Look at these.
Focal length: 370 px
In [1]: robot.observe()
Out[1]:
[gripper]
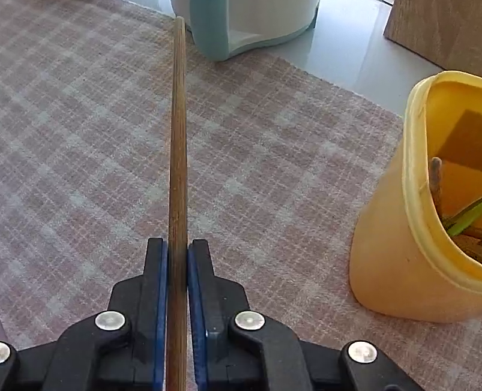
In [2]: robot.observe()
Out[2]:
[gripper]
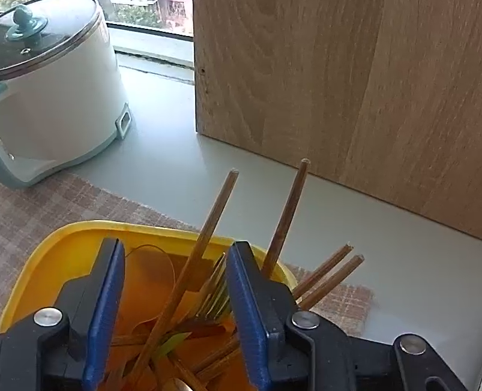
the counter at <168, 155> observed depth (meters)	0.408
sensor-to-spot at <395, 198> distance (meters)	0.363
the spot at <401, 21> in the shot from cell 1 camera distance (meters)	0.363
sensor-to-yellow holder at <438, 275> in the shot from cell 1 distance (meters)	0.146
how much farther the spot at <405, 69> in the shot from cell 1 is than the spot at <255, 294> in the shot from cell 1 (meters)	0.110
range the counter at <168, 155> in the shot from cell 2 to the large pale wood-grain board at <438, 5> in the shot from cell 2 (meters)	0.314
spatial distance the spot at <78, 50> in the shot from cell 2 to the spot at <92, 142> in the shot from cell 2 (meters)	0.110
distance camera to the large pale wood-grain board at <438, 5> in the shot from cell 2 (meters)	0.224
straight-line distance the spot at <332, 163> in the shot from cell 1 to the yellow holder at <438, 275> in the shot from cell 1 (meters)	0.174
